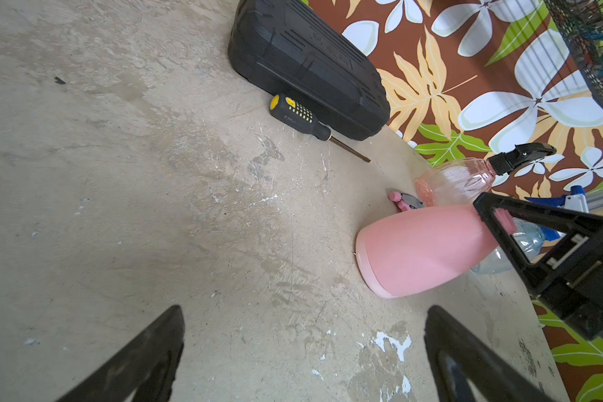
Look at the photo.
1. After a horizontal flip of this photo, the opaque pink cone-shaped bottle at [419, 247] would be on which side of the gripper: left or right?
left
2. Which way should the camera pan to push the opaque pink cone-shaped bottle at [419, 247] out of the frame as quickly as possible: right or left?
left
